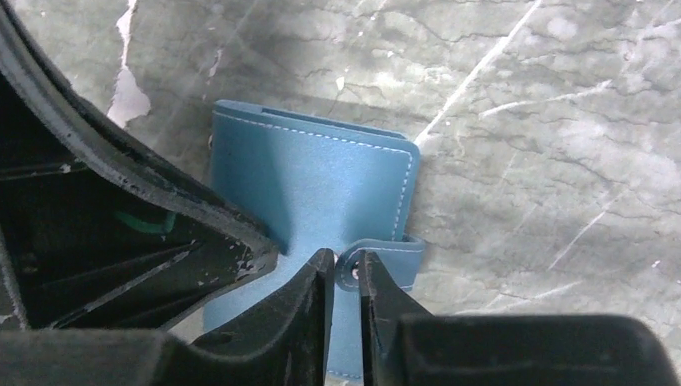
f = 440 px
Prompt: I'm trying to tell which is farther from the camera, the spot at pixel (x=261, y=19) or the spot at pixel (x=23, y=232). Reply in plain English.
Response: As for the spot at pixel (x=261, y=19) and the spot at pixel (x=23, y=232), the farther away is the spot at pixel (x=261, y=19).

Prompt: Report the point-to-point distance between the spot at pixel (x=226, y=138) and the spot at pixel (x=23, y=232). [cm] Reply in plain English.
Response: Measured point to point, the spot at pixel (x=226, y=138) and the spot at pixel (x=23, y=232) are 7.6 cm apart.

Prompt: Is the spot at pixel (x=530, y=30) nearer than 24 cm to the camera or not?
Response: yes

Prompt: Does the camera see the spot at pixel (x=191, y=216) at a greater distance than the spot at pixel (x=226, y=138)?
Response: no

Prompt: What distance is the spot at pixel (x=500, y=47) from the camera at? [cm] Reply in plain English.
Response: Relative to the camera, the spot at pixel (x=500, y=47) sits at a depth of 15.3 cm.

Prompt: What depth would a depth sensor at the camera report for the spot at pixel (x=342, y=189)? [cm] Reply in plain English.
Response: Looking through the camera, the spot at pixel (x=342, y=189) is about 16.3 cm away.

